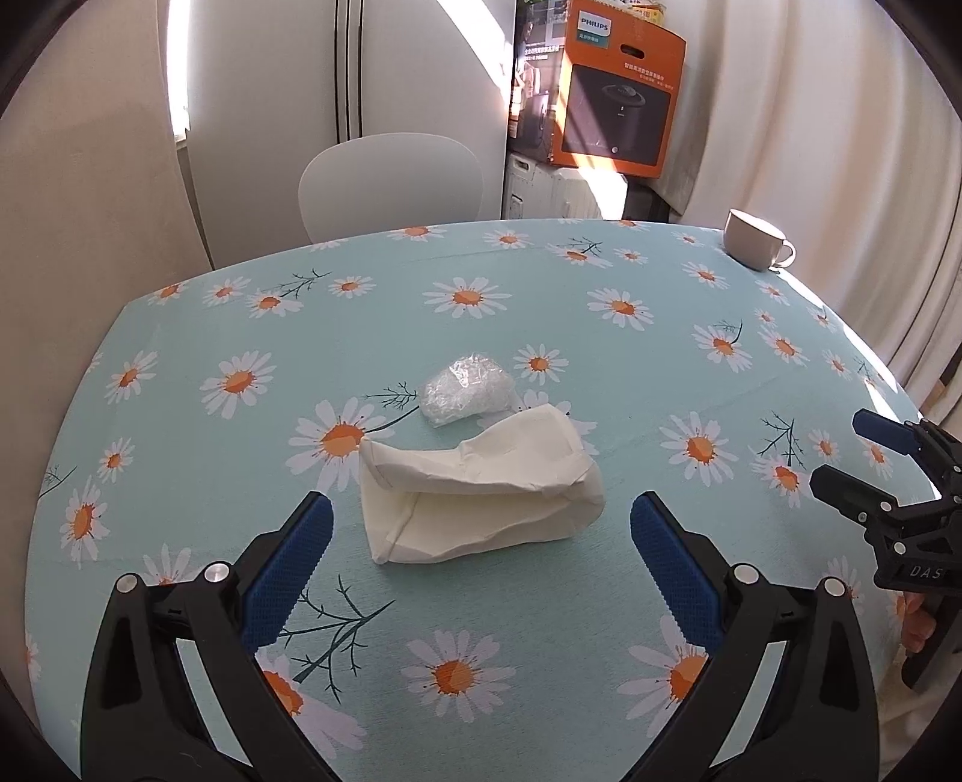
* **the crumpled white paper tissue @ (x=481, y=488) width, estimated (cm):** 4.6
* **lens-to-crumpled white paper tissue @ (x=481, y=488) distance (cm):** 12.6
